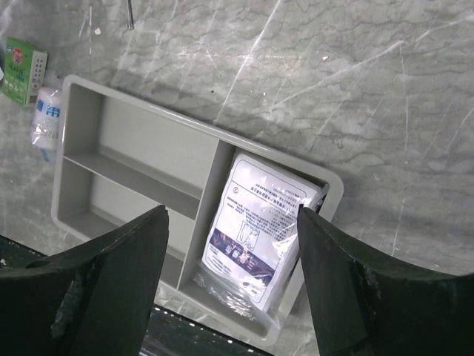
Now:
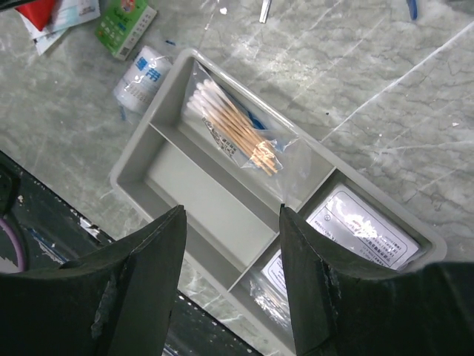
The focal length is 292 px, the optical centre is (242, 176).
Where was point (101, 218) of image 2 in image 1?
hidden
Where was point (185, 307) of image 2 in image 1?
[163, 317]
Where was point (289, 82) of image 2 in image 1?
[171, 75]
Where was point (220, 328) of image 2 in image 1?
[198, 327]
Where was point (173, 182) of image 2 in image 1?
[113, 203]
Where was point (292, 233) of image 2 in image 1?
on the gripper
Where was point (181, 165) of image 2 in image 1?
[114, 185]
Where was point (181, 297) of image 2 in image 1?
[157, 308]
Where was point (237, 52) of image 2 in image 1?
[121, 64]
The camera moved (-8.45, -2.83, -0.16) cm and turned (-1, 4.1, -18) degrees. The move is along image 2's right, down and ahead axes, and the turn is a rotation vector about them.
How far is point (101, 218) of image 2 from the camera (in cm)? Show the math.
In image 1: hidden, so can't triangulate
Estimated depth ≈ 32.2 cm
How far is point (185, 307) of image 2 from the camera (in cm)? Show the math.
In image 1: (163, 317)
Lens distortion: small
Corrected for the turn = (163, 317) rotated by (1, -4.1, 18) degrees = (101, 280)
Disparity in x = 101 - 185 = -84 px
Pixels from centre = 101 - 242 = -141 px
Depth = (focal length * move right - pixels from centre * move ahead) / disparity = (292 * (-8.45) - (-141) * (-0.16)) / (-84) = (-2467.4 - 22.56) / (-84) = -2489.96 / (-84) = 29.6 cm
